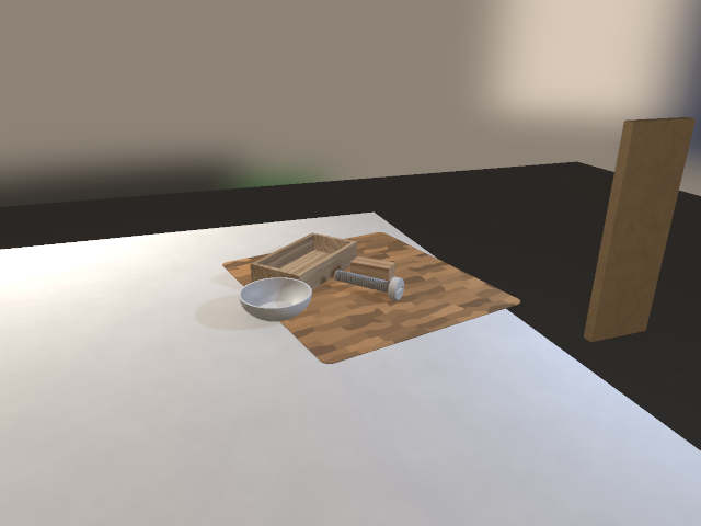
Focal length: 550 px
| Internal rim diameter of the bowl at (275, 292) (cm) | 11 |
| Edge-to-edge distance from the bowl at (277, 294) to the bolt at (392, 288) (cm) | 8 |
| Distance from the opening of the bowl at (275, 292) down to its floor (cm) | 3 |
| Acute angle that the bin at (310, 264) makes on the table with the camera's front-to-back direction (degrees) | 30 |
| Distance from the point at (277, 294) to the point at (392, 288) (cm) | 19 |
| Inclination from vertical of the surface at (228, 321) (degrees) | 90 |
